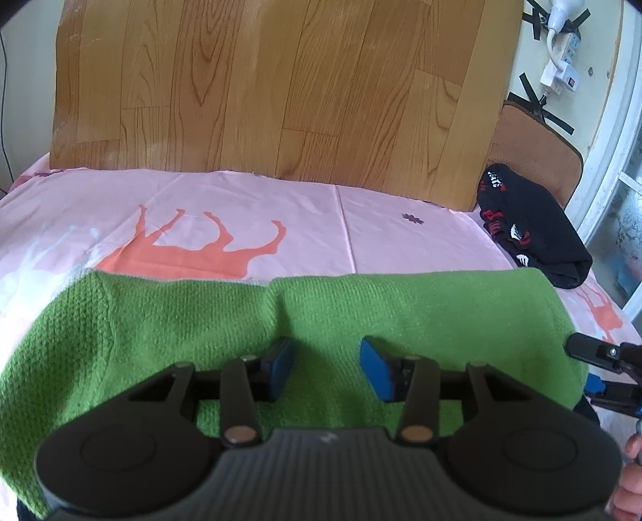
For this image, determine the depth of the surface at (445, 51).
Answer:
around 31.6 centimetres
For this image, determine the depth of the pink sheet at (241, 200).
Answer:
around 32.0 centimetres
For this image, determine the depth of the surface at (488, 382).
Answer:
around 8.2 centimetres
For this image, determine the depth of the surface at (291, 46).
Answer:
around 30.2 centimetres
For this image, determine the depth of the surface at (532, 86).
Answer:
around 35.4 centimetres
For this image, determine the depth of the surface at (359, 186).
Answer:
around 44.0 centimetres
